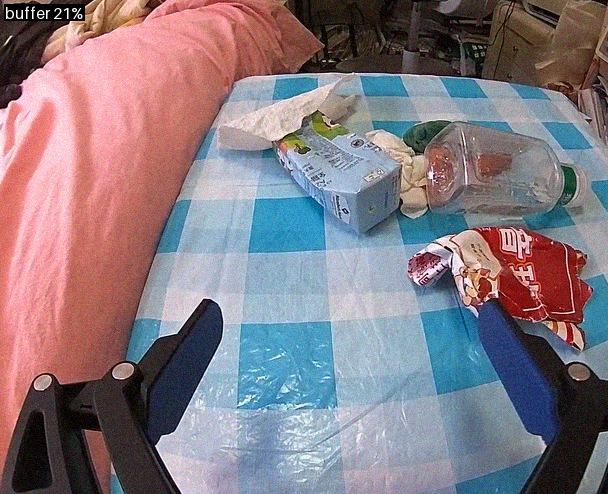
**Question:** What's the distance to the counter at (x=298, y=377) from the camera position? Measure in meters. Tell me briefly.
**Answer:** The camera is 0.179 m from the counter at (x=298, y=377).

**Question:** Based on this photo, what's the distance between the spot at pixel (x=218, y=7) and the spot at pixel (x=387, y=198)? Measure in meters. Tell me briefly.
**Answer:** Roughly 0.585 m.

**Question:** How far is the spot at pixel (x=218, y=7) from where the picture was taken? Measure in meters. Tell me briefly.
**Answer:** 0.519 m from the camera.

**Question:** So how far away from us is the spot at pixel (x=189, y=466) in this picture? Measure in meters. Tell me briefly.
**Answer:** Somewhere near 0.147 m.

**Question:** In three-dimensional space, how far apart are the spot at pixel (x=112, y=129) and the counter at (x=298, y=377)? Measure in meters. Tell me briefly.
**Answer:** Approximately 0.287 m.

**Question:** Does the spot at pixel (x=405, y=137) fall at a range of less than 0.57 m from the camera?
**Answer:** yep

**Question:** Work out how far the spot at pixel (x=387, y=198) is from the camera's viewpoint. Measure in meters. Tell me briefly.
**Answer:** Roughly 0.223 m from the viewpoint.

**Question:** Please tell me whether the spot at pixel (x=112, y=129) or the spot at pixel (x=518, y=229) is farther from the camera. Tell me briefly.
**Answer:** The spot at pixel (x=112, y=129) is more distant.

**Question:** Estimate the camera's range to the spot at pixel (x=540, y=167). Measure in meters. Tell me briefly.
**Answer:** Estimated at 0.186 m.

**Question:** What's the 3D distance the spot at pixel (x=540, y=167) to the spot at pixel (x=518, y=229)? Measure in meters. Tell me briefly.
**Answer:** My estimate is 0.049 m.

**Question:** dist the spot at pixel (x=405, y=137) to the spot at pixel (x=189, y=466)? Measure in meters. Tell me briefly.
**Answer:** It comes to 0.310 m.

